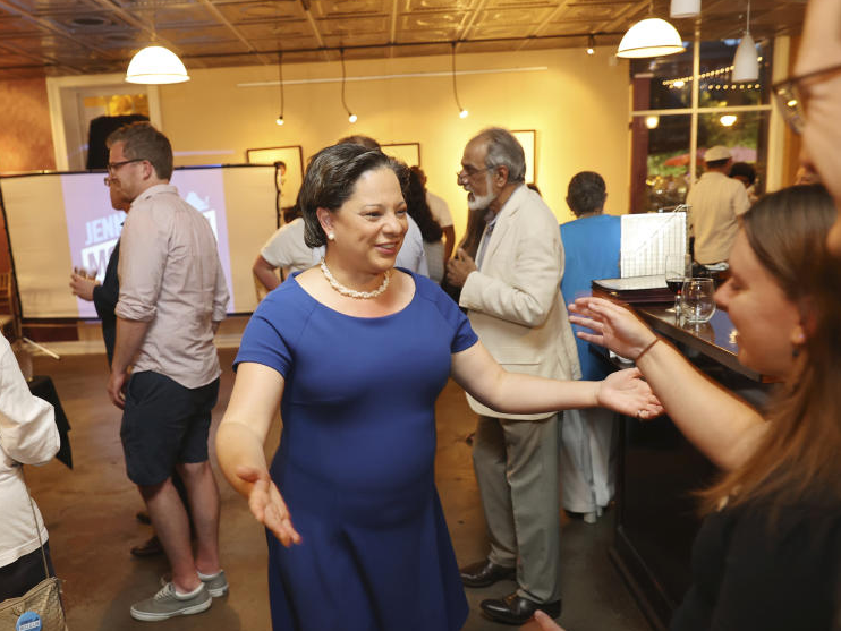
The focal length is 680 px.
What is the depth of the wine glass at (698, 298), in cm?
240.2
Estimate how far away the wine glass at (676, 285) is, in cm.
343.6
